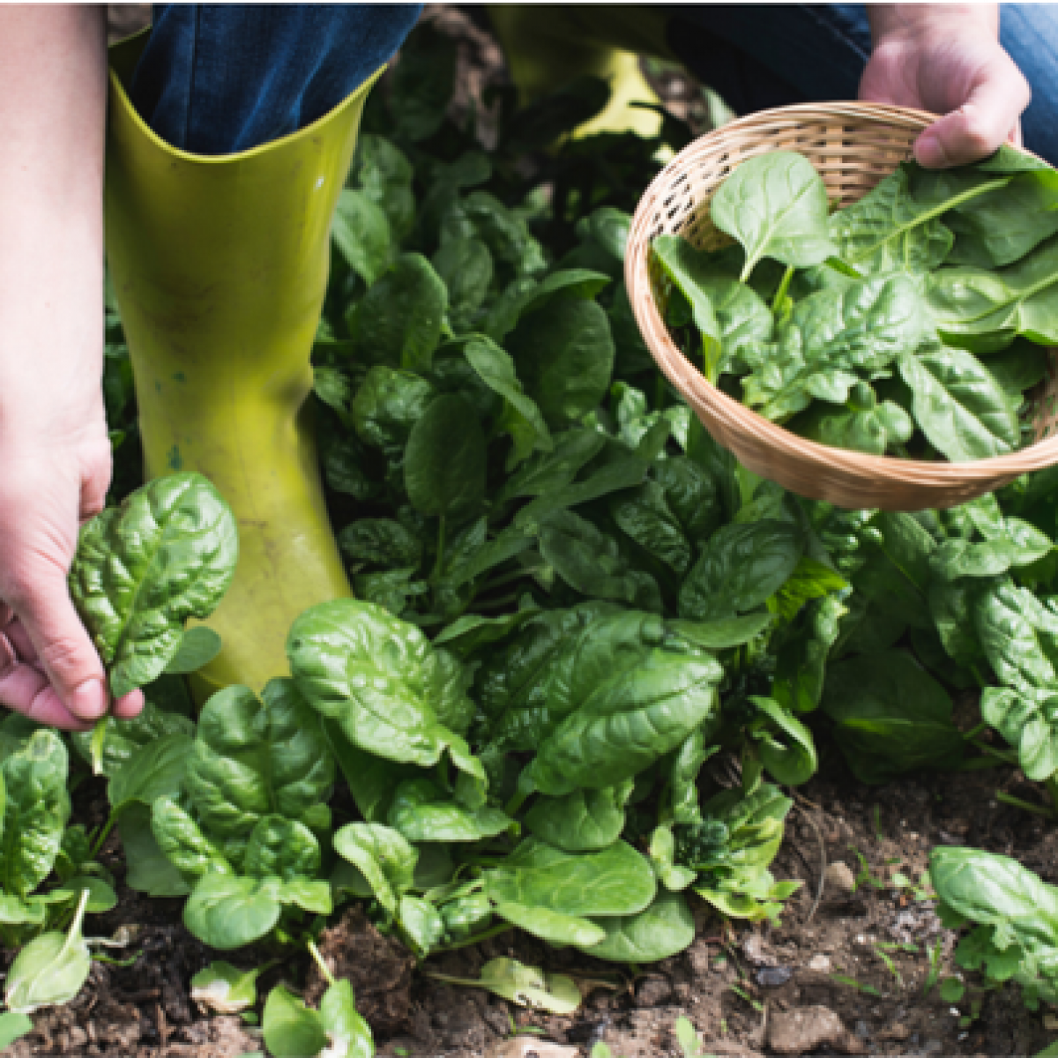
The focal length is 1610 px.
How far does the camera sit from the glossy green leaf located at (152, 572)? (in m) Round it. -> The camera is 0.65 meters from the glossy green leaf located at (152, 572).
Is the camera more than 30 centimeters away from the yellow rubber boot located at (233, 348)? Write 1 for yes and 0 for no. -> 1
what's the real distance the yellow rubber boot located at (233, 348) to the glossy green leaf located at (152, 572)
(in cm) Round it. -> The distance is about 13 centimeters.
